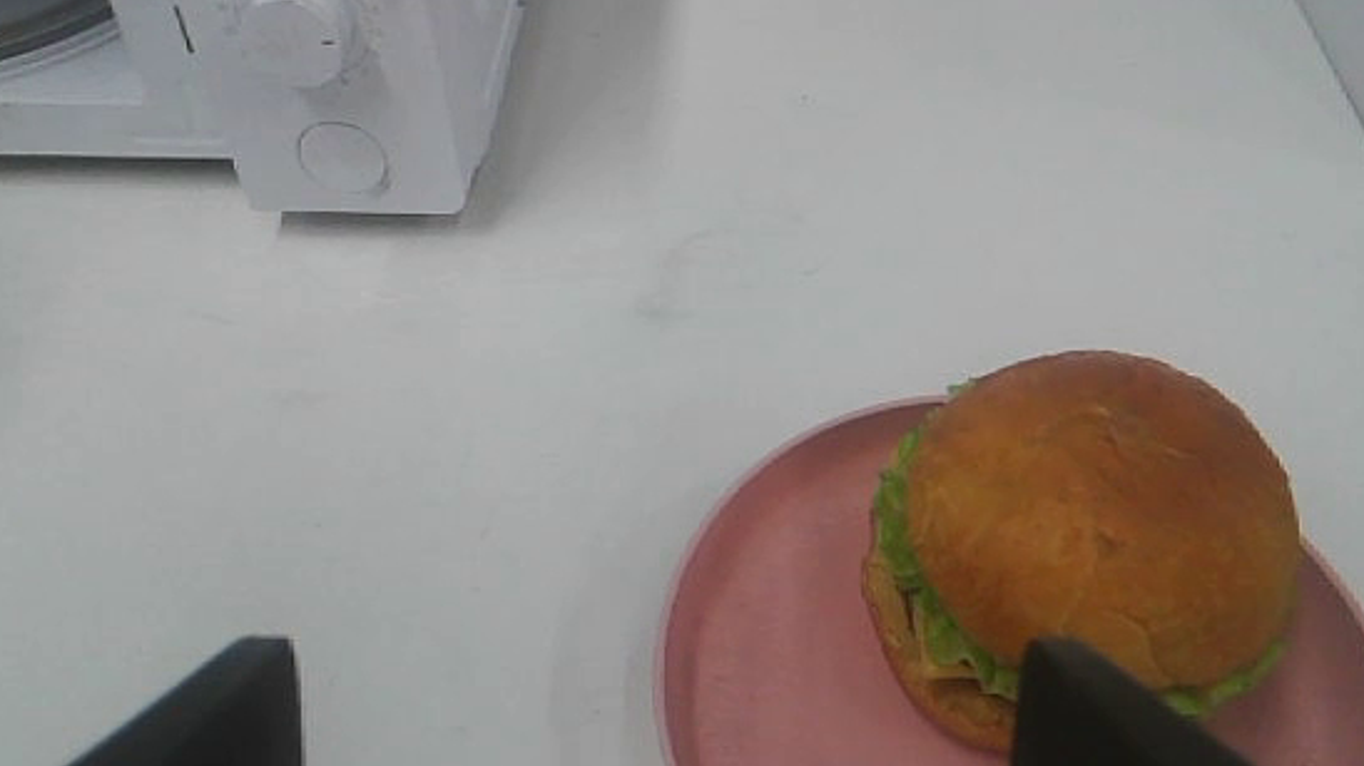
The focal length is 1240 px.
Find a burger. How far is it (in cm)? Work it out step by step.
Location: (1096, 535)
Edges: (868, 582), (1291, 506)
Span in the image = √((1291 − 868)² + (582 − 506)²) = 430 px
Real span ≈ 11.5 cm
Distance = focal length × real span ÷ span in the image = 1240 × 11.5 ÷ 430 = 33.2 cm
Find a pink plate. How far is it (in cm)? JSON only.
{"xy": [785, 722], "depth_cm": 37.2}
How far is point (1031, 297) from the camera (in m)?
0.51
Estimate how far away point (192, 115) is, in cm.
49.9
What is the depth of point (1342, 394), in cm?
46.6
